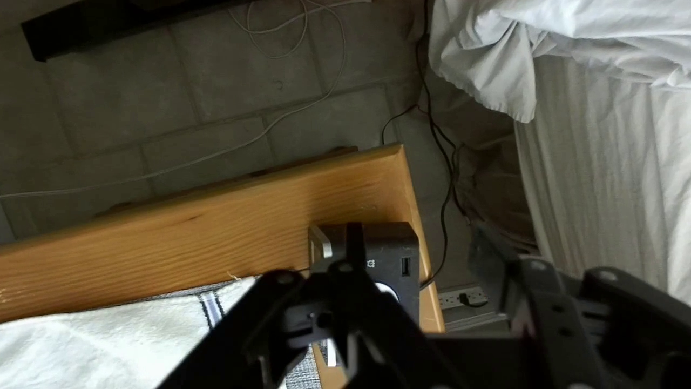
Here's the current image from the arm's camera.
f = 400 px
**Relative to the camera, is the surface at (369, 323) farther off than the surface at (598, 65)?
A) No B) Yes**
A)

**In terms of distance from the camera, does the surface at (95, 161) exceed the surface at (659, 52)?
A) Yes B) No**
A)

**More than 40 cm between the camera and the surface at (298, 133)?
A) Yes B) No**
A)

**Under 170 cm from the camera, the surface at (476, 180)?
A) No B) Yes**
B)

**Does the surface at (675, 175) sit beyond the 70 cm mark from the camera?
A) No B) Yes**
A)

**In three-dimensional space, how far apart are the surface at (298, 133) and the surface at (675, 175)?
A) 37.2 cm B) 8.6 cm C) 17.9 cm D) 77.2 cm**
D)

